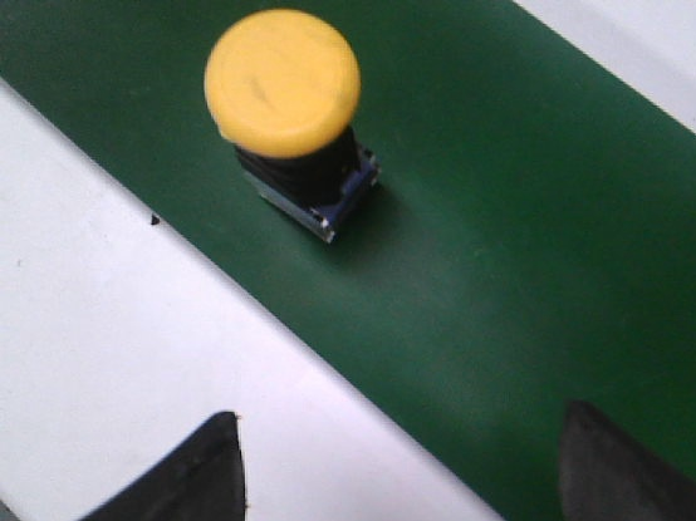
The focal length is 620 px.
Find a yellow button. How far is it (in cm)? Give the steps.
Location: (283, 72)
Edge pixels: (205, 83), (359, 83)
Apparent size = 359 - 205 = 154 px
Actual size ~ 2.8 cm
Distance from the camera = focal length * actual size / apparent size = 620 * 2.8 / 154 = 11.3 cm
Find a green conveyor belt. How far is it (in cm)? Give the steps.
Location: (554, 247)
Edge pixels: (325, 358), (587, 59)
Apparent size = sqrt((587 - 325)**2 + (358 - 59)**2) = 398 px
Actual size ~ 14.8 cm
Distance from the camera = focal length * actual size / apparent size = 620 * 14.8 / 398 = 23.1 cm
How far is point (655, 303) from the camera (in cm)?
21.6
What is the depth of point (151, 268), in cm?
28.8
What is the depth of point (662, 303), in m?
0.216
